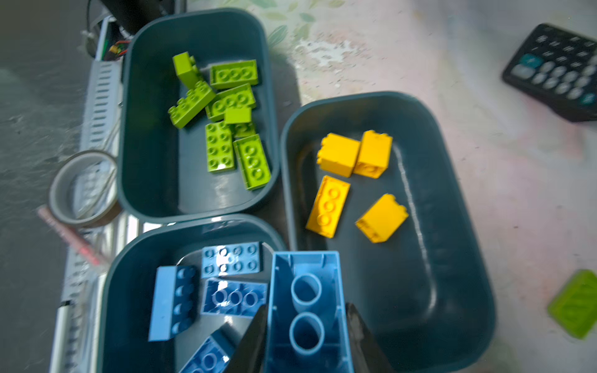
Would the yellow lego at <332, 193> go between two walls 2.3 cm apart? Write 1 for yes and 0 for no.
0
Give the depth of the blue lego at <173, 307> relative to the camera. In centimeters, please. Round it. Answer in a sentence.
The blue lego at <173, 307> appears at a camera distance of 21 cm.
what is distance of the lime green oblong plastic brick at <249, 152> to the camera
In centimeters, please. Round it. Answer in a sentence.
From where the picture was taken, the lime green oblong plastic brick at <249, 152> is about 27 cm away.
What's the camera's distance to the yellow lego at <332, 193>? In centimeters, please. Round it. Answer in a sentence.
Seen from the camera, the yellow lego at <332, 193> lies at a depth of 25 cm.
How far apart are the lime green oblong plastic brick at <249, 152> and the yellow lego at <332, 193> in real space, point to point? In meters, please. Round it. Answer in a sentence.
Taking depth into account, the lime green oblong plastic brick at <249, 152> and the yellow lego at <332, 193> are 0.12 m apart.
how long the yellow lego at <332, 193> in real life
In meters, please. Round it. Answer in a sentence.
The longest side of the yellow lego at <332, 193> is approximately 0.07 m.
